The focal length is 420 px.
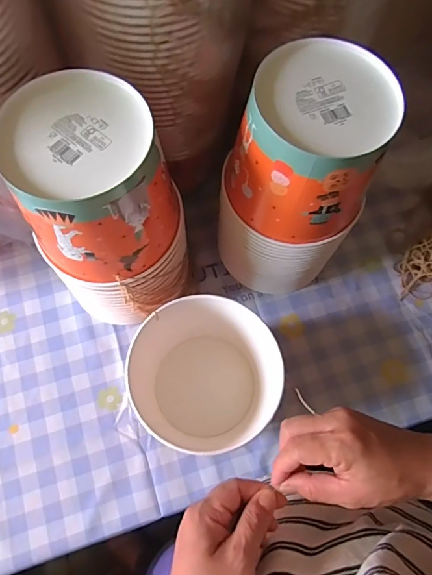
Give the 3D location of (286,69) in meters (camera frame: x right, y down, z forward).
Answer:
(0.063, -0.195, 0.378)

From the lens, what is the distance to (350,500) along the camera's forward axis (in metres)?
0.32

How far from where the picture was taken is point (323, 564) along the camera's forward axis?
32.1cm

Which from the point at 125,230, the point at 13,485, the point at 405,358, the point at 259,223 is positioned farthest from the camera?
the point at 405,358

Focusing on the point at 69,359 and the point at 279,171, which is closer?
the point at 279,171

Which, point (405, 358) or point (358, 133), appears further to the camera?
point (405, 358)

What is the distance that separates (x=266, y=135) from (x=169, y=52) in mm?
120

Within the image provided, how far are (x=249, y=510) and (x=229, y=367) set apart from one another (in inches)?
9.91

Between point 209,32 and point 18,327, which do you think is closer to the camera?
point 209,32

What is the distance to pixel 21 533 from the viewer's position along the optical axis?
504 mm

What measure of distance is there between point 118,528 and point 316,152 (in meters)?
0.48

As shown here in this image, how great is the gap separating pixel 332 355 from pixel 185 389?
20.9 centimetres

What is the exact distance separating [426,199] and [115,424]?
0.58m

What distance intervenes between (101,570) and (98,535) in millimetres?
840

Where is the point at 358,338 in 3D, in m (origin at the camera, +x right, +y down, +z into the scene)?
(0.202, 0.072, 0.596)

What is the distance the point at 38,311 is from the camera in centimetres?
60.3

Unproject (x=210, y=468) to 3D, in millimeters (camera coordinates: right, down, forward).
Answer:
(-7, 230, 536)

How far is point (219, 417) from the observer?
1.810ft

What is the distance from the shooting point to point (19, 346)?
0.58 m

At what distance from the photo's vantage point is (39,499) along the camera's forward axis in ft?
1.70

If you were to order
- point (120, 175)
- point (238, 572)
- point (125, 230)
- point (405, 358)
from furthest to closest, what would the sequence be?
1. point (405, 358)
2. point (125, 230)
3. point (120, 175)
4. point (238, 572)

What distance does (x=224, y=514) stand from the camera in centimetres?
32.1

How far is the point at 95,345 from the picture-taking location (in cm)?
58.4
